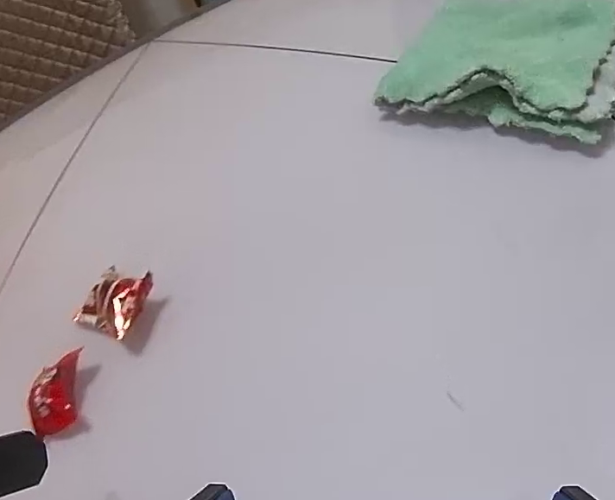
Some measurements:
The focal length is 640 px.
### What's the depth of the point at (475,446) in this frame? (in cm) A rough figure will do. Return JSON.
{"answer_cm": 20}

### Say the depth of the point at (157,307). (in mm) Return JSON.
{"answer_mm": 304}

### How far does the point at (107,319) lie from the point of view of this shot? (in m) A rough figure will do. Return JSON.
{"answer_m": 0.30}

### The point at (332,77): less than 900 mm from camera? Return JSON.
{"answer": true}

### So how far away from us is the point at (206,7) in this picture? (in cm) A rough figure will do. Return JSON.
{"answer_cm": 57}

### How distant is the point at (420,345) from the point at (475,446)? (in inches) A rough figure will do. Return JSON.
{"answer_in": 2}

